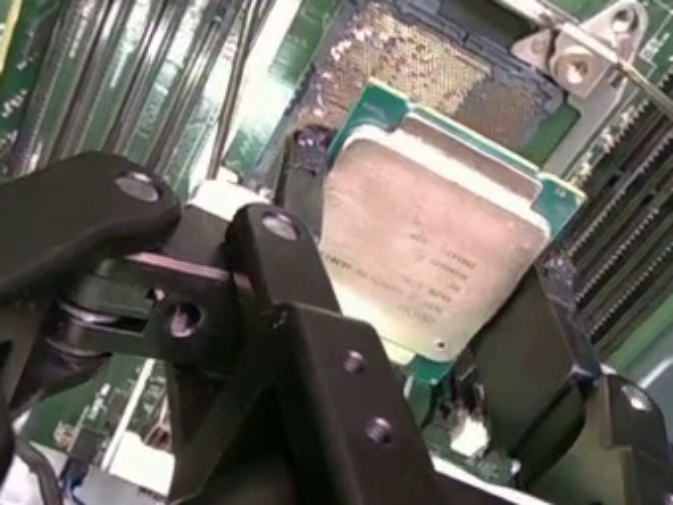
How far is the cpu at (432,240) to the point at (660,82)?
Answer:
68 mm
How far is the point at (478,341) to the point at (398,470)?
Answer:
86 mm
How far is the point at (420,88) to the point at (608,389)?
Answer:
81 mm
